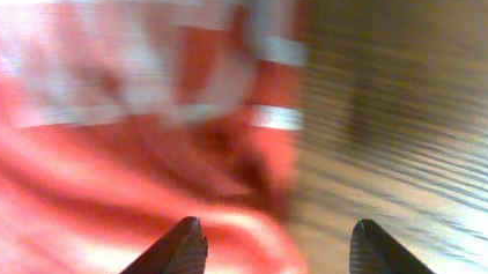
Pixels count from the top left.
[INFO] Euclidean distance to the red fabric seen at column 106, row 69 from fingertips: 9 cm.
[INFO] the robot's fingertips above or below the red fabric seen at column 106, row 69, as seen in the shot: Below.
